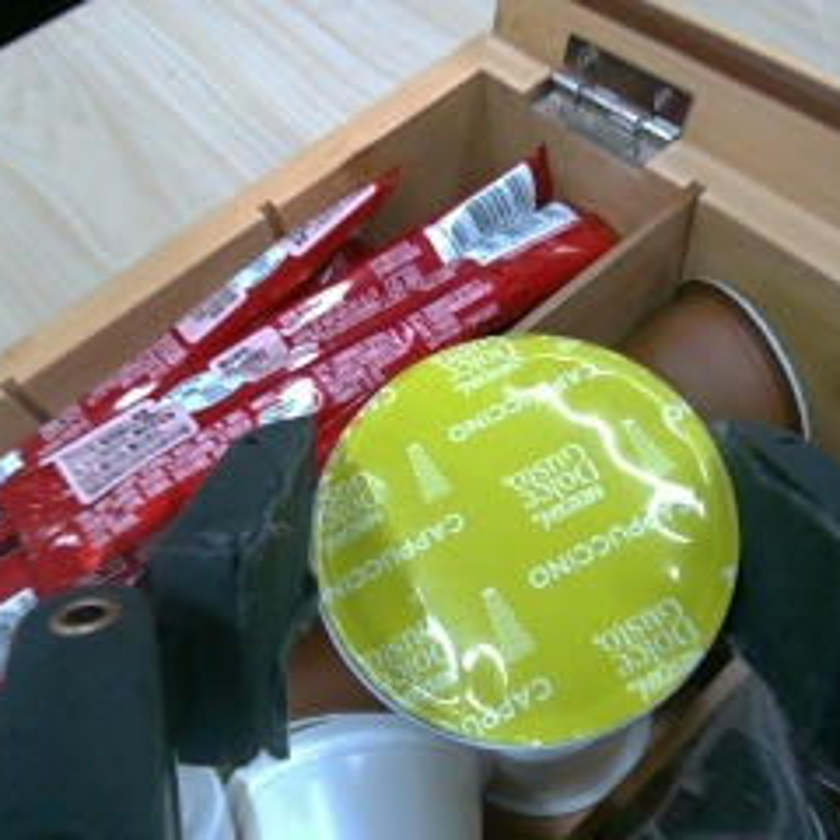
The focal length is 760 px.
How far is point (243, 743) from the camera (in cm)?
7.1
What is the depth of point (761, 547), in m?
0.085
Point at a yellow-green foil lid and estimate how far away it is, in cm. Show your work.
Pixel: (523, 551)
Edges: (316, 540), (736, 540)
Size in the image = 736 - 316 = 420 px
Actual size: about 4.9 cm
Distance = focal length * actual size / size in the image = 760 * 4.9 / 420 = 8.9 cm
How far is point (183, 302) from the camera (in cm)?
17.6
